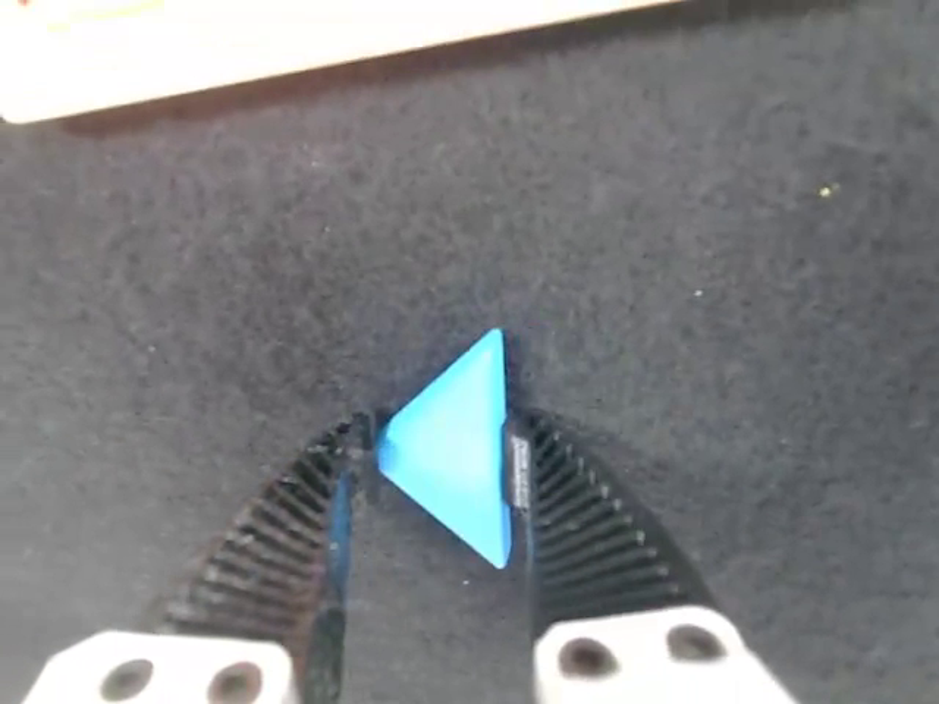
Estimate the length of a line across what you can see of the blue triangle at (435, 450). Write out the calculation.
Real span ≈ 2.4 cm
Edges: (376, 452), (503, 448)
Span in pixels = sqrt((503 - 376)^2 + (452 - 448)^2) = 127 px
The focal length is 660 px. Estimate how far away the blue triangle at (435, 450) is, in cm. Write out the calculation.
Distance from the camera = focal length * real span / span in pixels = 660 * 2.4 / 127 = 12.5 cm
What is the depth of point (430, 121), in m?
0.097
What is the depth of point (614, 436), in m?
0.120
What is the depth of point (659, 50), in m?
0.090
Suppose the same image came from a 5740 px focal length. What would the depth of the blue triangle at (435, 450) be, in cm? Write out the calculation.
Distance from the camera = focal length * real span / span in pixels = 5740 * 2.4 / 127 = 108.5 cm
